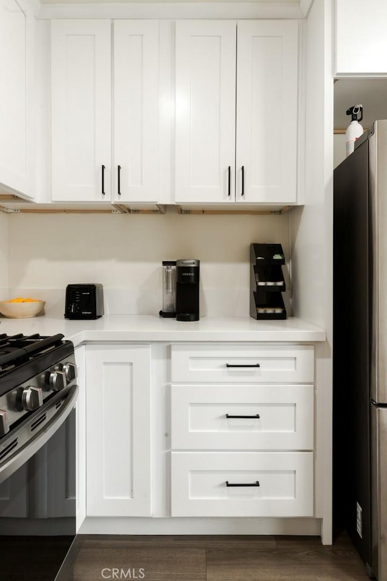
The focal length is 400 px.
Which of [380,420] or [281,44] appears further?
[281,44]

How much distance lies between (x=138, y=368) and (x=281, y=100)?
1.45m

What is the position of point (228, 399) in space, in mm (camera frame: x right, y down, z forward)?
(147, 462, 1686)

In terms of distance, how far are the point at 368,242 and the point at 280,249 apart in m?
0.68

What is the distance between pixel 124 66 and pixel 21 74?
478 millimetres

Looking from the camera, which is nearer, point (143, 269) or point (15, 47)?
point (15, 47)

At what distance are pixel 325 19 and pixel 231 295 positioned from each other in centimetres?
137

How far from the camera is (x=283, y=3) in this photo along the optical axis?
1947mm

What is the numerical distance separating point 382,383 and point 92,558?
133 centimetres

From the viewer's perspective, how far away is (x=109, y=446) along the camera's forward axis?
66.5 inches

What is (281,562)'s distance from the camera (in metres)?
1.60

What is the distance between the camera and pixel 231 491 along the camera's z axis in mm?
1689

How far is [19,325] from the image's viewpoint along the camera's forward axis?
6.02 ft

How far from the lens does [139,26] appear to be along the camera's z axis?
6.37 ft

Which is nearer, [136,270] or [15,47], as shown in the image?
[15,47]

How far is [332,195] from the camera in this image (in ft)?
5.57

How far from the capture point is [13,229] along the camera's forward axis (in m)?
2.32

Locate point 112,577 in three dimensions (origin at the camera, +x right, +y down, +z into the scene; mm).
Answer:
(-309, 1088, 1514)

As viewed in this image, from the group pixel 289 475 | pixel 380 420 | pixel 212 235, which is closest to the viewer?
pixel 380 420

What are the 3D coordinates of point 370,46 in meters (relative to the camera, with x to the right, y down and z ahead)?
(0.75, -1.03, 1.69)

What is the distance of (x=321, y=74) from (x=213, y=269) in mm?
1096

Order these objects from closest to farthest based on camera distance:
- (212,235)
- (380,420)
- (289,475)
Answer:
(380,420) → (289,475) → (212,235)

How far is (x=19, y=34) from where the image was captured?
5.76 ft
